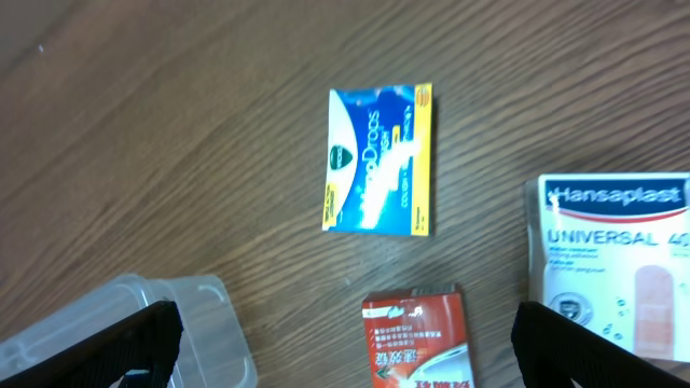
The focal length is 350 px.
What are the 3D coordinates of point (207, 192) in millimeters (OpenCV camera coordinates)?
(-132, 0, 344)

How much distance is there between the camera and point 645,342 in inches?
7.74

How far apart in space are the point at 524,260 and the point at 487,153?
8.3 centimetres

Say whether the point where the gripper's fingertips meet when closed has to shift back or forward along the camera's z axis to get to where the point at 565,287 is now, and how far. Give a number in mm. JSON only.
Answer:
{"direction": "forward", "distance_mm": 113}

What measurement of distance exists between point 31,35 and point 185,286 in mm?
413

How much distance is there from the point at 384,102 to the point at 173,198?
0.236m

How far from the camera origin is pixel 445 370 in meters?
0.233

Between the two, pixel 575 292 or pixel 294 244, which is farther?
pixel 294 244

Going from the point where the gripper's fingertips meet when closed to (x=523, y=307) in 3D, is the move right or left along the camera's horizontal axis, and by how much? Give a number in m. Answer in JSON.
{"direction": "right", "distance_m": 0.047}

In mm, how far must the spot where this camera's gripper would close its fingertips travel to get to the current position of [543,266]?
174

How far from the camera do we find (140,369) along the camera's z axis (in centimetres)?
8.1

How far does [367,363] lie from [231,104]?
0.879 feet

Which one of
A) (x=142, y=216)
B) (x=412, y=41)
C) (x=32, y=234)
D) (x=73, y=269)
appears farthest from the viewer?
(x=32, y=234)

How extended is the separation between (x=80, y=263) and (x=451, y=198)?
0.404 meters

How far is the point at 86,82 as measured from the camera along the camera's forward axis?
1.353 ft

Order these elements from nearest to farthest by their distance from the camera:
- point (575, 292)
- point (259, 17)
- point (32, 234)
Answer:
point (575, 292) < point (259, 17) < point (32, 234)

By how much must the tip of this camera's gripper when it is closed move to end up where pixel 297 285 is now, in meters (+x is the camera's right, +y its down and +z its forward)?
(-0.039, 0.046, 0.211)

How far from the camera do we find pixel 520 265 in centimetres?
25.3

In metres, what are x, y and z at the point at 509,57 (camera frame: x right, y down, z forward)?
(0.129, -0.104, 0.268)

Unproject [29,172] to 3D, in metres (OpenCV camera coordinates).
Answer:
(-0.388, -0.024, 0.430)

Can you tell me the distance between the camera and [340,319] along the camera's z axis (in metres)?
0.291

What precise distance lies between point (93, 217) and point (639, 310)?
0.490 metres

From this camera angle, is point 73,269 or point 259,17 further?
point 73,269

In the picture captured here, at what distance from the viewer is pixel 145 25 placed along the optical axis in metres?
0.391

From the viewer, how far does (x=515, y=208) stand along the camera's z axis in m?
0.257

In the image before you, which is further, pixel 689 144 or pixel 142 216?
pixel 142 216

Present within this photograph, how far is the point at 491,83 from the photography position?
0.270 metres
